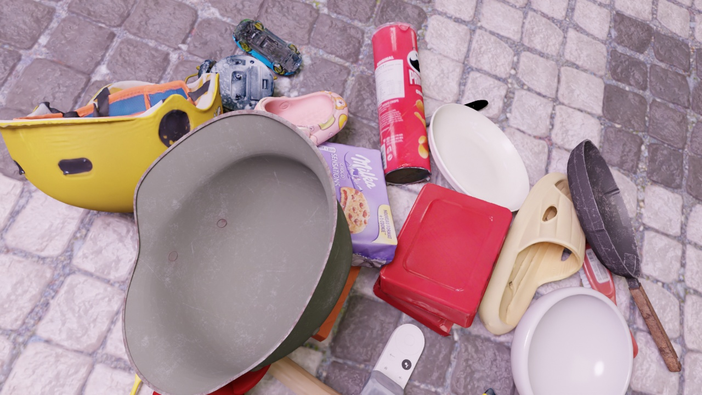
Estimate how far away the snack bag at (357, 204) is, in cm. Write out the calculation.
Opposite edges: (345, 144), (381, 266)
Real span across the view ≈ 16.3 cm
Span in the image = √((381 − 345)² + (266 − 144)²) = 127 px
Focal length ≈ 500 px
Distance from the camera = focal length × real span ÷ span in the image = 500 × 16.3 ÷ 127 = 64.2 cm
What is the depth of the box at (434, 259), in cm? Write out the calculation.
Opposite edges: (466, 195), (417, 320)
Real span across the view ≈ 17.2 cm
Span in the image = √((466 − 417)² + (320 − 195)²) = 134 px
Distance from the camera = focal length × real span ÷ span in the image = 500 × 17.2 ÷ 134 = 64.2 cm
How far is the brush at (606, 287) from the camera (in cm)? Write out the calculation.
Opposite edges: (587, 244), (635, 356)
Real span across the view ≈ 17.4 cm
Span in the image = √((635 − 587)² + (356 − 244)²) = 122 px
Distance from the camera = focal length × real span ÷ span in the image = 500 × 17.4 ÷ 122 = 71.3 cm
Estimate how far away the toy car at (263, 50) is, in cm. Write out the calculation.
Opposite edges: (236, 26), (298, 68)
Real span across the view ≈ 11.0 cm
Span in the image = √((298 − 236)² + (68 − 26)²) = 75 px
Distance from the camera = focal length × real span ÷ span in the image = 500 × 11.0 ÷ 75 = 73.3 cm
